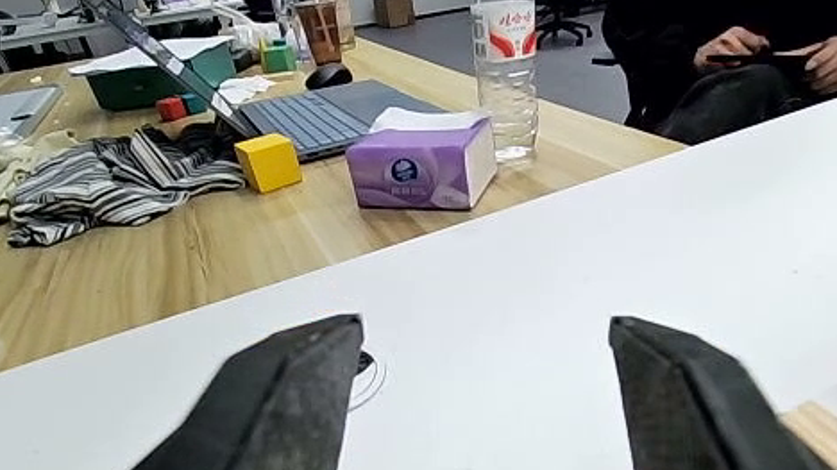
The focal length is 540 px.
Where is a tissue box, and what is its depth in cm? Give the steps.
Pixel: (431, 170)
Endpoints: (351, 170), (494, 162)
Size in the image = sqrt((494 - 351)**2 + (170 - 162)**2) = 143 px
Physical size ~ 13.6 cm
Depth = focal length * physical size / size in the image = 540 * 13.6 / 143 = 51.4 cm
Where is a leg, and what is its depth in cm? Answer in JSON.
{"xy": [730, 102], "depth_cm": 80.0}
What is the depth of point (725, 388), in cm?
6.8
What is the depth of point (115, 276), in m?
0.446
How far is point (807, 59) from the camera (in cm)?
82.8
